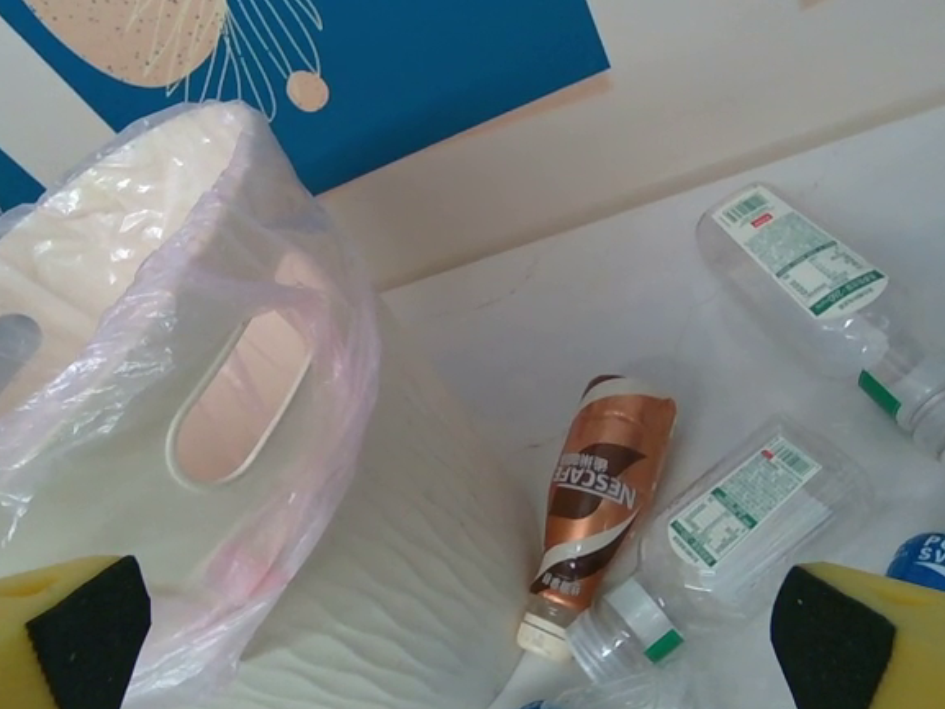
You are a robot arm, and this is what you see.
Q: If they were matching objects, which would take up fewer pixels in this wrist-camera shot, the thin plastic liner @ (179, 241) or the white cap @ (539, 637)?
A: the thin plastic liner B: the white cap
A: B: the white cap
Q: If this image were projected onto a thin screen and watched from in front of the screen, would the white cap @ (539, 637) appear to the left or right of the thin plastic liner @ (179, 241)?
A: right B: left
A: A: right
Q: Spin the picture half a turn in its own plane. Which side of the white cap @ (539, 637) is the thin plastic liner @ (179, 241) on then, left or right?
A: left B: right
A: B: right
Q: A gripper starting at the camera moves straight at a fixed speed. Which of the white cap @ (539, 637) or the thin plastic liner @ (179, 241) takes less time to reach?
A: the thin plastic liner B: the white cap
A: A: the thin plastic liner
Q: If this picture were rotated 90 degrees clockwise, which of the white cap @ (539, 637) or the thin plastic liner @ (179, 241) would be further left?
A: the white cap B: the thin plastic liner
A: A: the white cap
